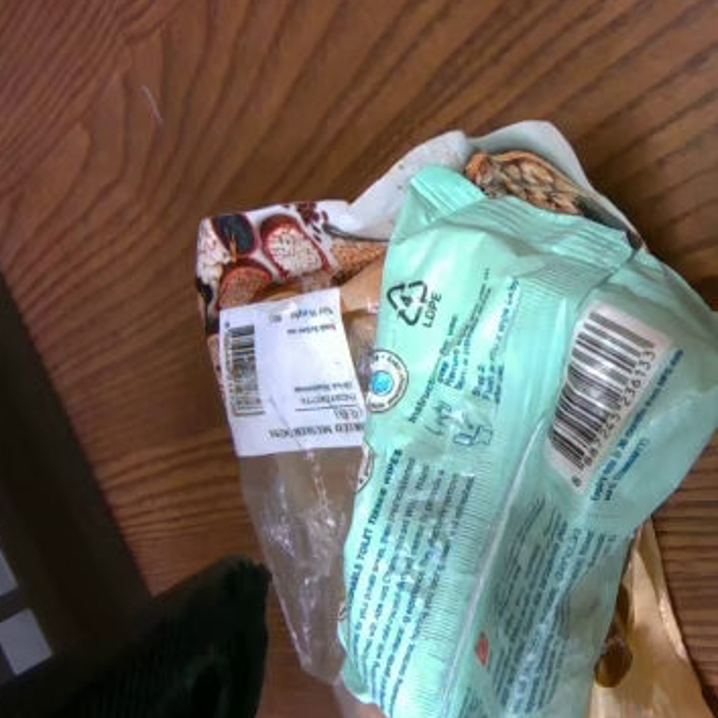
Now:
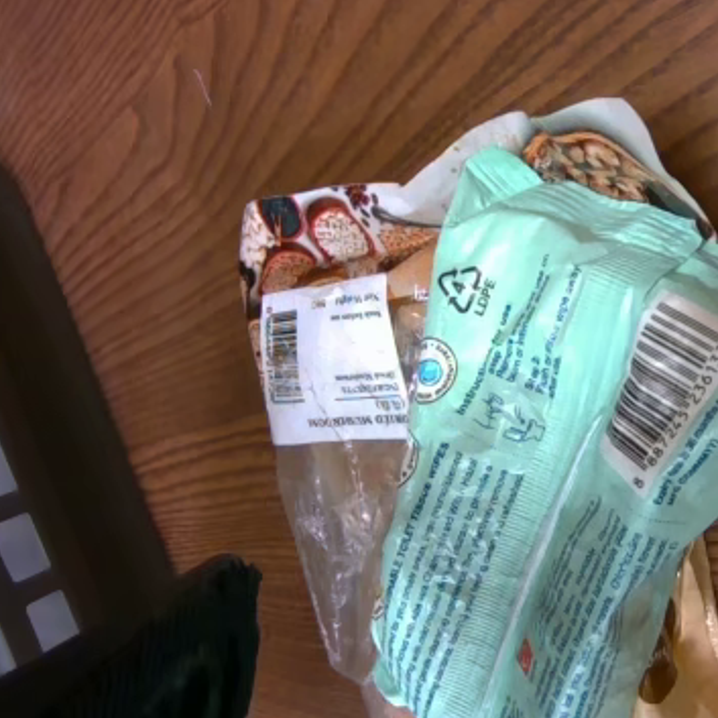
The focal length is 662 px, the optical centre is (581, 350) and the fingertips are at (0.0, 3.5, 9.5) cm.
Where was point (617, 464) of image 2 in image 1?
[557, 464]
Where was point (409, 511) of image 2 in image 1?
[366, 516]
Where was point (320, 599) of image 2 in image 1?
[289, 604]
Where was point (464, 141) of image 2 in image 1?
[408, 159]
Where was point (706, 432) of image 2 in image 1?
[636, 432]
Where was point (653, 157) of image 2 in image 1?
[581, 175]
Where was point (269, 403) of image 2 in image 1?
[231, 416]
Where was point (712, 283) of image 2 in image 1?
[641, 292]
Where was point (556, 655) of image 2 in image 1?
[509, 645]
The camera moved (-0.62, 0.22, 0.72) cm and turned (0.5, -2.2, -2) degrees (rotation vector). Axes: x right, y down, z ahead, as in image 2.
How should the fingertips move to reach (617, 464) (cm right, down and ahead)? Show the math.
In image 1: (557, 464)
Lens distortion: small
Without the rotation = (557, 464) rotated by (-0.5, 2.2, 2) degrees = (578, 469)
Shift in x = 578 - 617 = -39 px
Pixels from centre = 578 - 581 = -3 px
Depth = (focal length * move right - pixels from centre * move ahead) / shift = (662 * (-0.62) - (-3) * 0.72) / (-39) = (-410.44 - (-2.16)) / (-39) = -408.28 / (-39) = 10.5 cm
Right of the camera = (x - centre x) * depth / focal length = (617 - 581) * 10.5 / 662 = 0.6 cm
Down from the camera = (y - centre y) * depth / focal length = (464 - 350) * 10.5 / 662 = 1.8 cm
From the fingertips = (right, down, depth) - fingertips = (0.6, 1.8, 10.5) - (0.0, 3.5, 9.5) = (0.6, -1.7, 1.0) cm
If I closed now, would that point be between the fingertips? no
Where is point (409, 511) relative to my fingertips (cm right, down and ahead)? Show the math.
In image 1: (366, 516)
Lens distortion: small, but the point shifts too little to triangulate reliably
Estimated depth ~ 12.4 cm
Right of the camera = (x - centre x) * depth / focal length = (409 - 581) * 12.4 / 662 = -3.2 cm
Down from the camera = (y - centre y) * depth / focal length = (511 - 350) * 12.4 / 662 = 3.0 cm
From the fingertips = (right, down, depth) - fingertips = (-3.2, 3.0, 12.4) - (0.0, 3.5, 9.5) = (-3.2, -0.5, 2.9) cm
If I closed now, would that point be between the fingertips? no
